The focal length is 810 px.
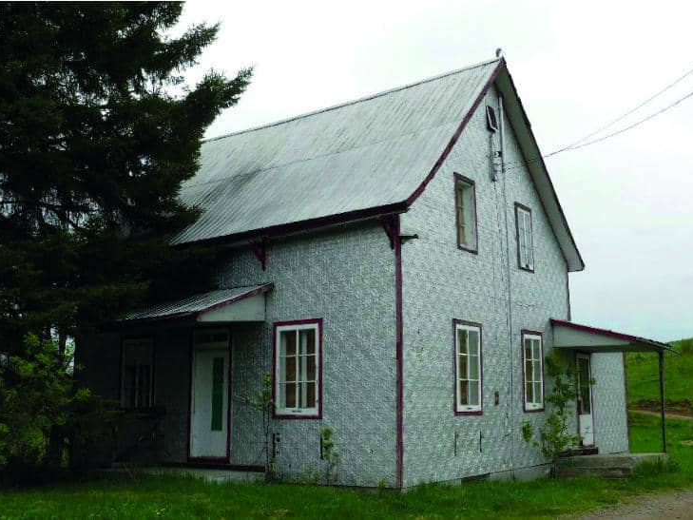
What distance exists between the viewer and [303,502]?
36.6 feet

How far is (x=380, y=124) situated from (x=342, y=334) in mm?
5182

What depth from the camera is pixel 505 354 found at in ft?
52.7

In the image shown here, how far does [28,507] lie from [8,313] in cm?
350

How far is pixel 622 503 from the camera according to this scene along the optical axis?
12867 millimetres

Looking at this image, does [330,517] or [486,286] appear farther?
[486,286]

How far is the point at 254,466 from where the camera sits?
14269 millimetres

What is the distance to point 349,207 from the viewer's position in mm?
13687

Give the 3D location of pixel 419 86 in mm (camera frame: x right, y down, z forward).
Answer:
(1575, -3744, 17482)

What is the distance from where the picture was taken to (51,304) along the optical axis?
512 inches

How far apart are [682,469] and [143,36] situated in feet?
45.7

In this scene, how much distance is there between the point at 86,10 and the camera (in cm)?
1406

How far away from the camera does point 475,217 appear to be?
51.2 ft

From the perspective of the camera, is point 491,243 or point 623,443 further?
point 623,443

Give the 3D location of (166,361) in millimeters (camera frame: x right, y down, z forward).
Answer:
(-3590, 2032, 16241)

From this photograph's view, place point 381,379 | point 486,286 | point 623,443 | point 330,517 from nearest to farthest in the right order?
point 330,517 → point 381,379 → point 486,286 → point 623,443

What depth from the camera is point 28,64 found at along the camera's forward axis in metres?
13.0

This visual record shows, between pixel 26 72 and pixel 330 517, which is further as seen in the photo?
pixel 26 72

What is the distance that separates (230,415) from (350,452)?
9.34 feet

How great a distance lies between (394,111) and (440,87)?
3.58ft

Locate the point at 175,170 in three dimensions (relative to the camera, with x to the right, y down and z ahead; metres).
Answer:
(-3.16, -1.65, 15.02)

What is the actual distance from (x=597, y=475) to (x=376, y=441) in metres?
5.64

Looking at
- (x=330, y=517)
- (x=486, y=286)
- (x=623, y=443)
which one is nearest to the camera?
(x=330, y=517)
